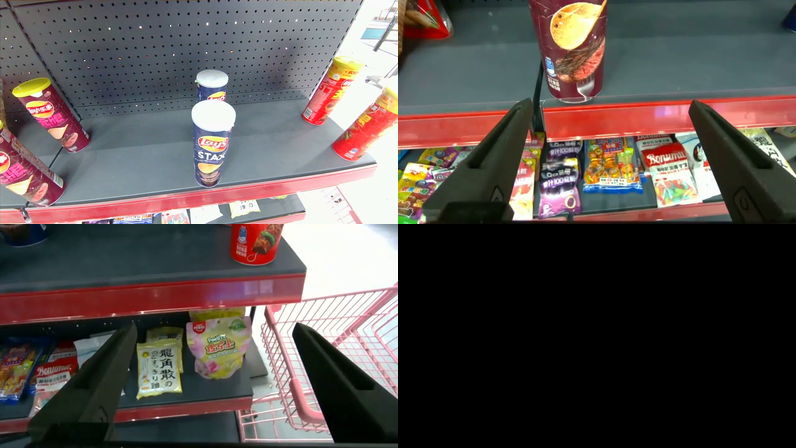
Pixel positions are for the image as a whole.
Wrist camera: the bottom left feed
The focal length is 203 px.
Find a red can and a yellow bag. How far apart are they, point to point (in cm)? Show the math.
Red can: at (255, 242), depth ≈ 26.7 cm
Yellow bag: at (160, 370), depth ≈ 65.0 cm
Gap across the image ≈ 30.7 cm
Depth gap = 65.0 - 26.7 = 38.3 cm
Total distance = √(gap across the image² + depth gap²) = √(30.7² + 38.3²) = 49.1 cm
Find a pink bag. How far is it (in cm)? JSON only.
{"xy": [219, 348], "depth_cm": 55.9}
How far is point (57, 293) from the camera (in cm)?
25.7
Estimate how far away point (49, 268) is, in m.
0.286
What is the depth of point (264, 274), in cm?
28.3
